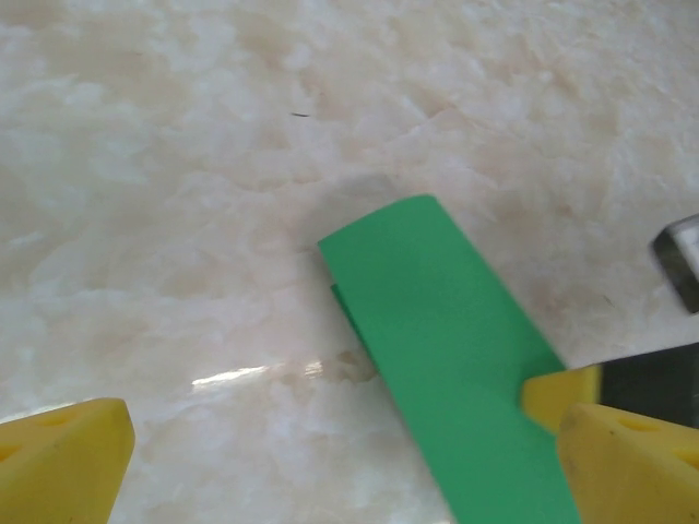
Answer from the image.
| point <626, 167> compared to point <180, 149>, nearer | point <180, 149> |
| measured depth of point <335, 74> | 30 centimeters |
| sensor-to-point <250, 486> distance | 22 centimeters |
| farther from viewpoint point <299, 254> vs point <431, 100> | point <431, 100> |
